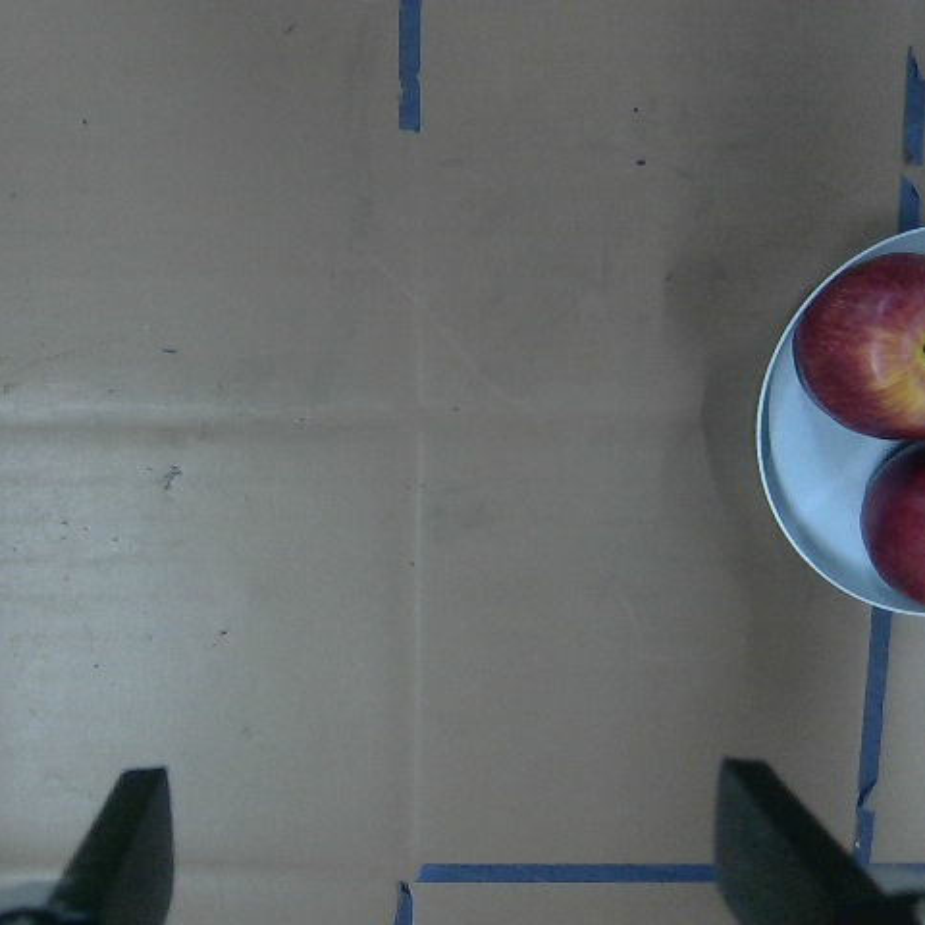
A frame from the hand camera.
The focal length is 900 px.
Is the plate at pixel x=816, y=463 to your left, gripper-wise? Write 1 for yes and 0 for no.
0
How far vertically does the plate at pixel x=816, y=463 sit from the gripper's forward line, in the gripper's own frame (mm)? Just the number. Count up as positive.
31
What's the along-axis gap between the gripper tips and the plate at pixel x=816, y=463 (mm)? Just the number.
273
